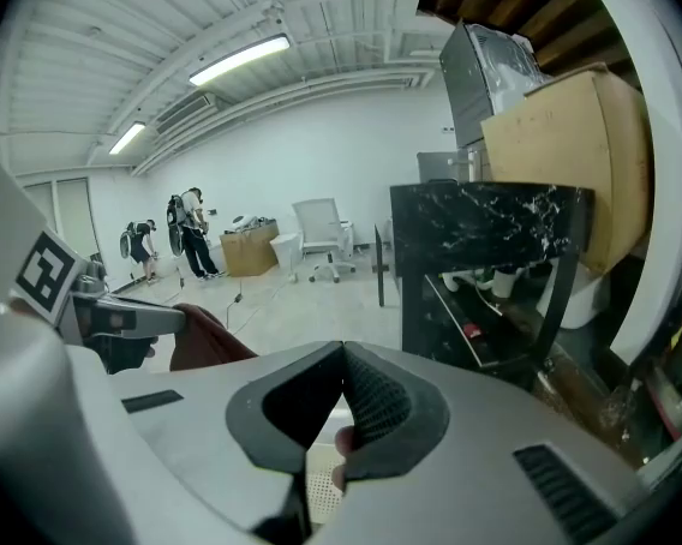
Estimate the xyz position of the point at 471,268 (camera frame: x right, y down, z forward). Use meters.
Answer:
(0.224, -0.003, 0.273)

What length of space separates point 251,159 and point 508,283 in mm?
3566

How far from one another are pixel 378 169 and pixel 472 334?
2.564 metres

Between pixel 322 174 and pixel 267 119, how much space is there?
1384 millimetres

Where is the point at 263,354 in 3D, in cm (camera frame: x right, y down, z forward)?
(-49.9, 54.1, 109.7)

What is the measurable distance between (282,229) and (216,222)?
1.507m

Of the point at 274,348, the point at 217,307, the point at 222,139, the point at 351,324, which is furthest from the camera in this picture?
the point at 222,139

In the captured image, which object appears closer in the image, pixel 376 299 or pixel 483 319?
pixel 483 319

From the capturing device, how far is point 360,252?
9.174 ft

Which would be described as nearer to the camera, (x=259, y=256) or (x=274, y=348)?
(x=274, y=348)

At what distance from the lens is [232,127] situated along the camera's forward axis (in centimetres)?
230.0

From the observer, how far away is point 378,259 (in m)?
1.255

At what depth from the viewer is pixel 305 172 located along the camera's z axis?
254.7cm

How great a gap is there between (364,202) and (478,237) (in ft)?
8.499

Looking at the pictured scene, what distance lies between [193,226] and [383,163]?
2981 mm

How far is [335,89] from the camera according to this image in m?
1.874

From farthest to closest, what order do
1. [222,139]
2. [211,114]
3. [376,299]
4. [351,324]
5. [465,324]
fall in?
[222,139] > [211,114] > [376,299] > [351,324] > [465,324]

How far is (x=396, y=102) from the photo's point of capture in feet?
6.432

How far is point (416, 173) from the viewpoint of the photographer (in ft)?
7.715

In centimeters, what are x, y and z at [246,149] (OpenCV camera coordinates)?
(-162.8, -205.3, 247.7)

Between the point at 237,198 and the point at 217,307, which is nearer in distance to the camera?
the point at 217,307

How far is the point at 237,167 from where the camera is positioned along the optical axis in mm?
2616

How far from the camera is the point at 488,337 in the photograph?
0.497m
